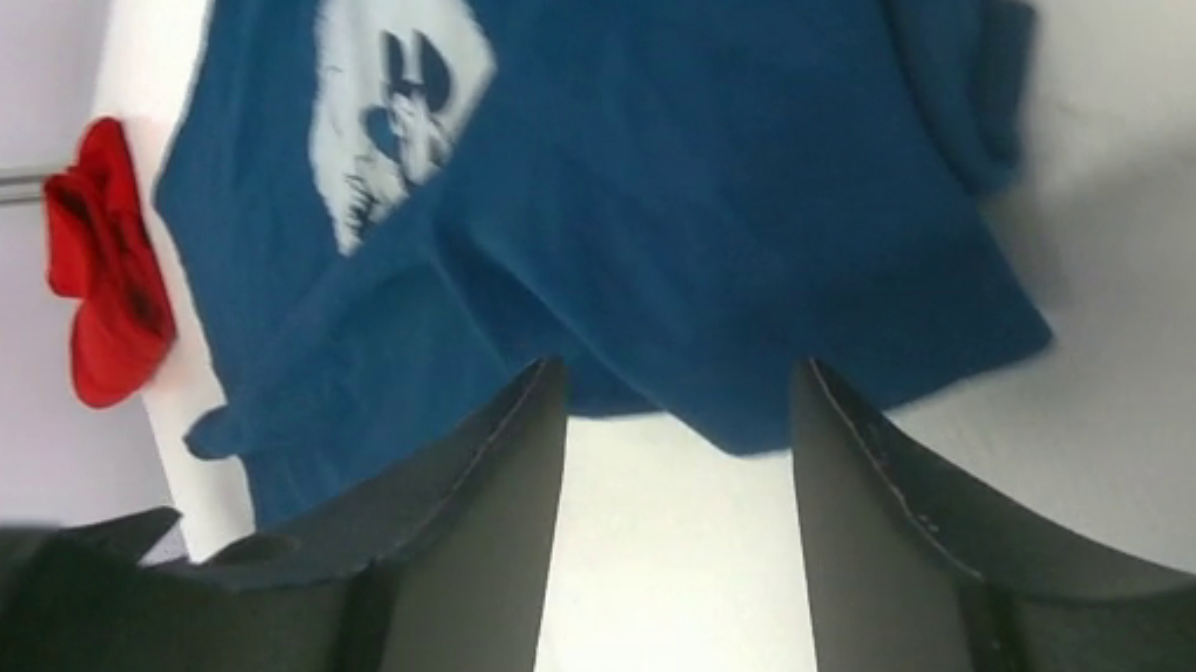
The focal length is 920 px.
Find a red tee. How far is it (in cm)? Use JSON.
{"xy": [104, 261], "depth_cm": 69.8}
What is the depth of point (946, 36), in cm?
16.0
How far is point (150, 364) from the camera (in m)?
0.722
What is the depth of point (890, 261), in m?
0.171
